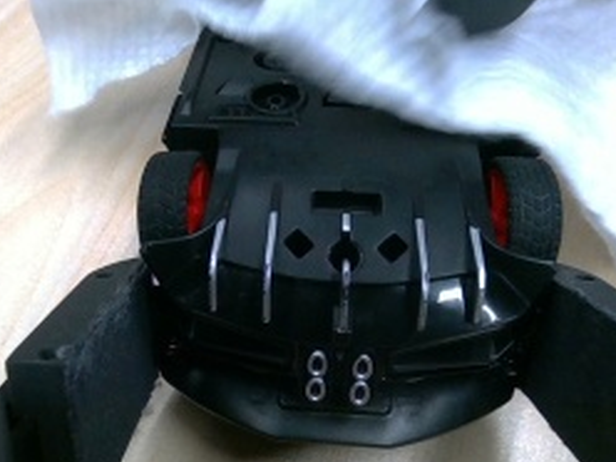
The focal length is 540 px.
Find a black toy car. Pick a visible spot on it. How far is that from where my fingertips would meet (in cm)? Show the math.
Where the fingertips would meet: at (334, 292), depth ≈ 11.4 cm
Black toy car: at (348, 232), depth ≈ 7.6 cm
Ahead = object depth - fingertip depth = 7.6 - 11.4 = -3.8 cm
Right of the fingertips ≈ -0.1 cm
Down from the fingertips ≈ -1.1 cm
Total distance = √(ahead² + right² + down²) = √((-3.8)² + (-0.1)² + (-1.1)²) = 4.0 cm
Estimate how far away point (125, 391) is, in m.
0.077
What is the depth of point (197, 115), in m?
0.090
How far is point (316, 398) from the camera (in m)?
0.078
